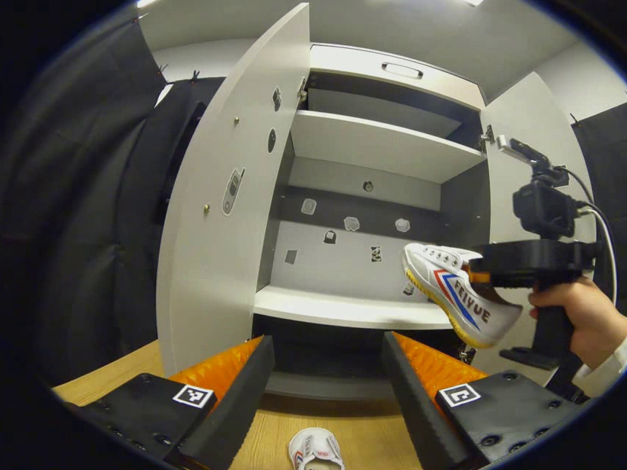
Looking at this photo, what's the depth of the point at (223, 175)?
21.1 cm.
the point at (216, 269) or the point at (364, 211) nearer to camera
The point at (216, 269).
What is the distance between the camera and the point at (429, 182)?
66.1 cm.
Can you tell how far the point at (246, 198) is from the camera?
29.3 cm.
